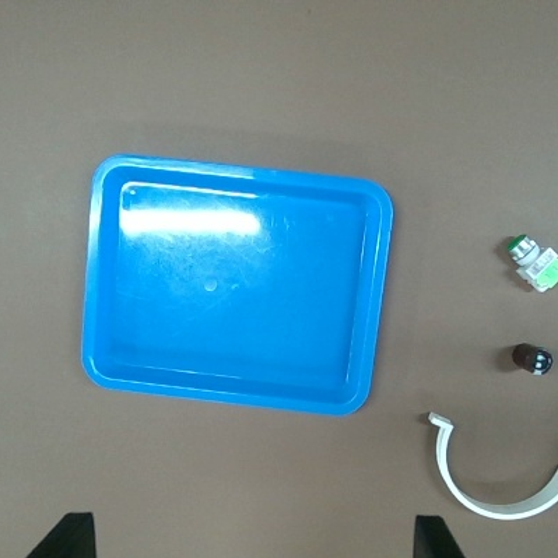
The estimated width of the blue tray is 13 in.
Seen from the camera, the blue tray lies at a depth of 25 in.
